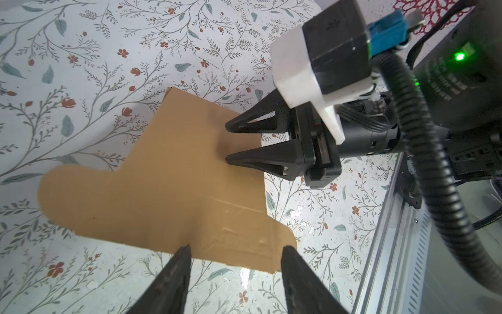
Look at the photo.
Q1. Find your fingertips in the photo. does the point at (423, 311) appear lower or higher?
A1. Lower

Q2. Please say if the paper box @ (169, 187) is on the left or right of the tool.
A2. Left

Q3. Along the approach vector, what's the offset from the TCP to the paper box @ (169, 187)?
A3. Approx. 5.7cm

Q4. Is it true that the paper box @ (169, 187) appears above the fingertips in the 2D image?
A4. Yes

